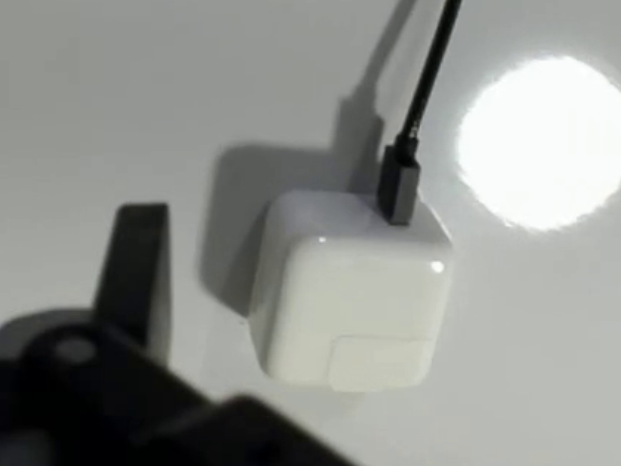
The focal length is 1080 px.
Can you tell how far pixel [308, 3] is from the camera?
A: 0.264 m B: 0.446 m
=> A
Does the gap between the lens and pixel [546, 380] exceed 0.63 m?
A: No B: Yes
=> A
Tell me if pixel [605, 156] is beyond 0.5 m from the camera.
A: Yes B: No
=> B
From where the camera sits, does pixel [244, 460] lie nearer than pixel [348, 278]?
A: Yes B: No
=> A
Work out how far pixel [365, 383] is from the camera's viewpoint.
A: 0.162 m B: 0.286 m
=> B
I want to know how far pixel [86, 198] is from the camera.
A: 0.278 m B: 0.146 m
=> A
Could you tell me how far apart pixel [605, 156] and pixel [365, 383] really are?
A: 0.159 m B: 0.090 m
=> B
What is the true 3D distance from pixel [244, 460] to pixel [86, 198]?
A: 0.195 m B: 0.339 m C: 1.029 m D: 0.591 m
=> A
